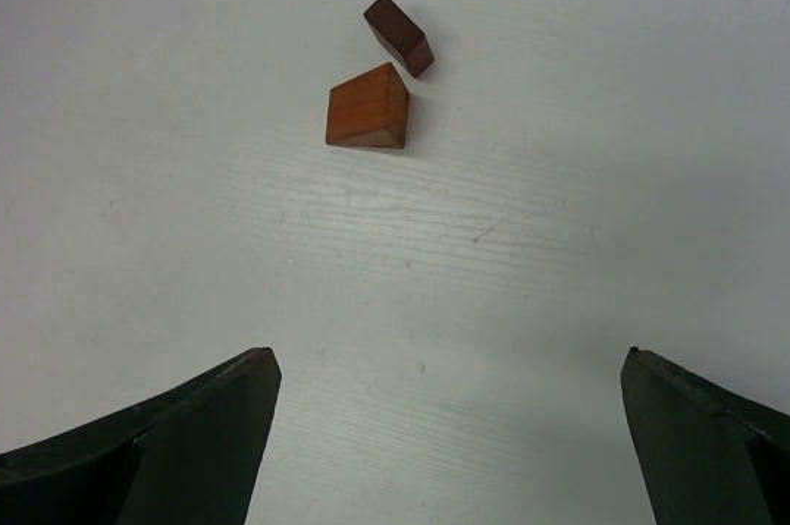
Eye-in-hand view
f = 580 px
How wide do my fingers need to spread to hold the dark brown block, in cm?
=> 1.8
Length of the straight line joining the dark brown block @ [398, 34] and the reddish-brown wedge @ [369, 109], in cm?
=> 3.7
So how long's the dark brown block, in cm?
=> 3.8
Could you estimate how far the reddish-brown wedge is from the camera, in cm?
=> 26.1
